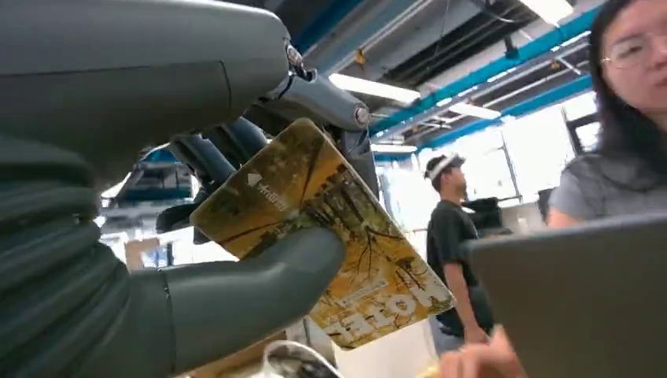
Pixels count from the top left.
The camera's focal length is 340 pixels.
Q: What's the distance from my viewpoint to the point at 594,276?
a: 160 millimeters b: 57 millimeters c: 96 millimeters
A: a: 160 millimeters
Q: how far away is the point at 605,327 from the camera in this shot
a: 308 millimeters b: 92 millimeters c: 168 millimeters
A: c: 168 millimeters
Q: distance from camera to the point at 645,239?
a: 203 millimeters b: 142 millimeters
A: b: 142 millimeters
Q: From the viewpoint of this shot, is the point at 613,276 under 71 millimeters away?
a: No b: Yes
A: a: No
